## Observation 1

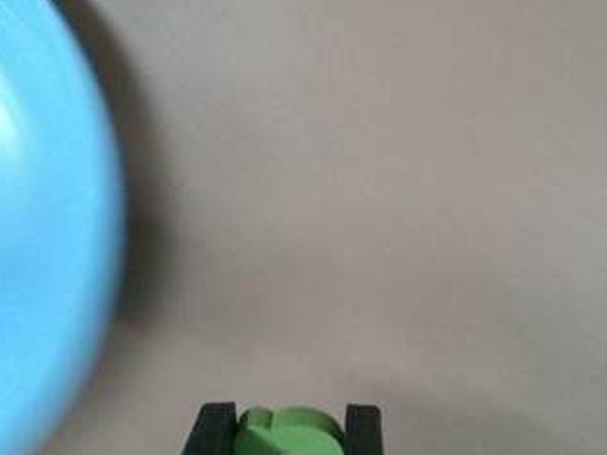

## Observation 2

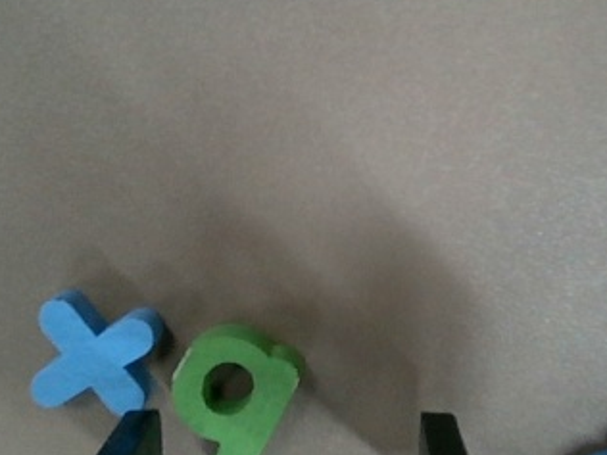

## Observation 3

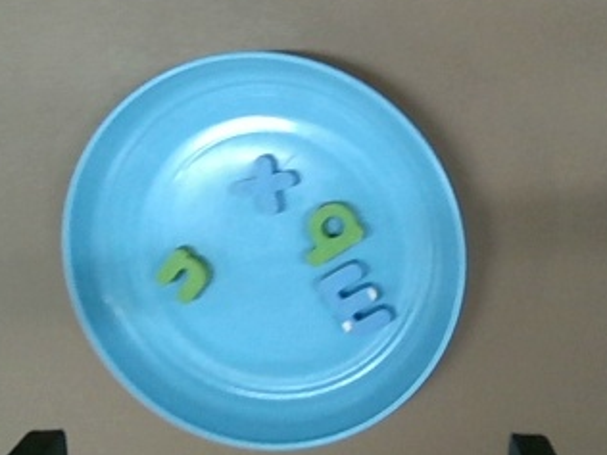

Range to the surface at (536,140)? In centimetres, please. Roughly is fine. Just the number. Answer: 35
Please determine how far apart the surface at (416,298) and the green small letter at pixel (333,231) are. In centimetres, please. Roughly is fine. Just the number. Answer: 5
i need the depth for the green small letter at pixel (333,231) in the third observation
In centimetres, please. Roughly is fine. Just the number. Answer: 37
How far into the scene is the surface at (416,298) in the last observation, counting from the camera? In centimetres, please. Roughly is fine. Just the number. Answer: 37
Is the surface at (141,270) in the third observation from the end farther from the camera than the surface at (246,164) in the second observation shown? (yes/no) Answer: yes
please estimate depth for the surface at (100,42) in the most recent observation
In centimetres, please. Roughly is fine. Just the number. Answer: 38
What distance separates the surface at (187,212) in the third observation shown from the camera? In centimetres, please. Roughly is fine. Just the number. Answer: 39
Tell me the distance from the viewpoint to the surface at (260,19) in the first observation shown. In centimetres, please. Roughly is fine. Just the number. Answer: 23
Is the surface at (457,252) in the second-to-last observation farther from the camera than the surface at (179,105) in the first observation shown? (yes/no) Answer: no
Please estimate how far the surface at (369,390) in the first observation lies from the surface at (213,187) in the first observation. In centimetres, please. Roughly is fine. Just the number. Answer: 8
